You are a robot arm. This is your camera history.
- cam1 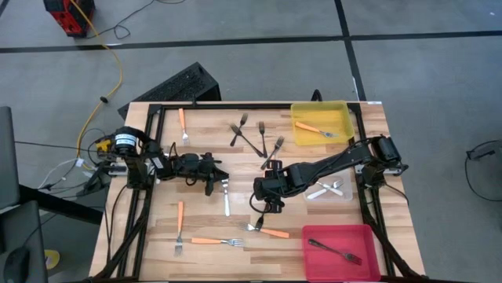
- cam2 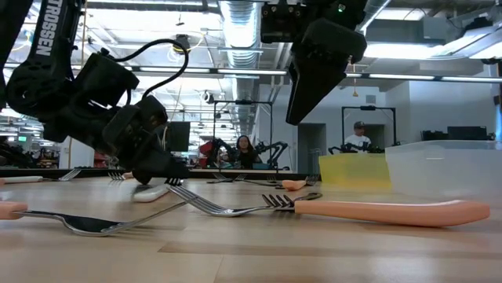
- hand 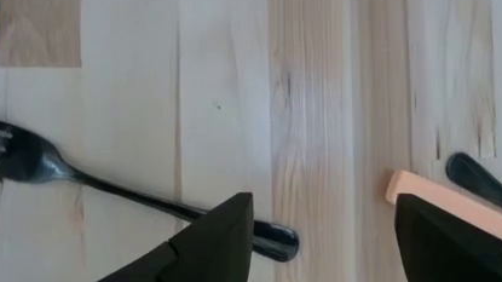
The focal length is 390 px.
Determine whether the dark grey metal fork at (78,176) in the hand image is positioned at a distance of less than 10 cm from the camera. no
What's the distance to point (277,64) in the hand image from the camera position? I'd estimate 20 cm.
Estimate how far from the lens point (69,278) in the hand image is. Point (69,278) in the hand image sits about 18 cm away.
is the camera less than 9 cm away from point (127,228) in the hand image no
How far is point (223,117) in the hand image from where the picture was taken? About 19 cm.
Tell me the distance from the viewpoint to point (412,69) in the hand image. About 21 cm from the camera.
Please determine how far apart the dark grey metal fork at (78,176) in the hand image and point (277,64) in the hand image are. Around 11 cm.
